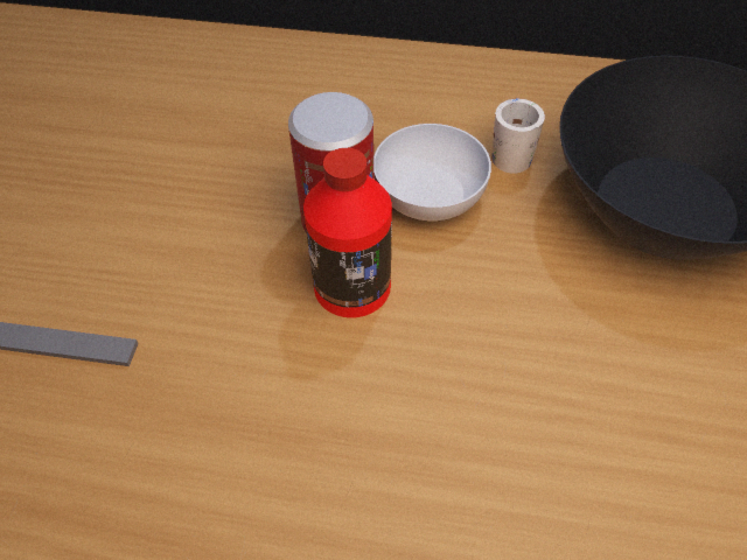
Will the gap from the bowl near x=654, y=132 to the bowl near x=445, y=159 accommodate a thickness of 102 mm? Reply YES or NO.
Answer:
NO
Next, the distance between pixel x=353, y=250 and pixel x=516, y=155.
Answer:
226 mm
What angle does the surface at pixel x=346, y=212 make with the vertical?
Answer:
34°
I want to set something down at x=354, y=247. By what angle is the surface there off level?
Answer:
90°
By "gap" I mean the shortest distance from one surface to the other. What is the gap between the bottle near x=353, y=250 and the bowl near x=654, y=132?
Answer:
153 mm
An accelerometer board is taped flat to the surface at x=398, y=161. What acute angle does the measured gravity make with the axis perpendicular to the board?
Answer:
50°
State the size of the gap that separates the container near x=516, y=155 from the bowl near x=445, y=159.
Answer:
18 mm
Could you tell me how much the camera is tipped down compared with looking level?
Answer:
53°
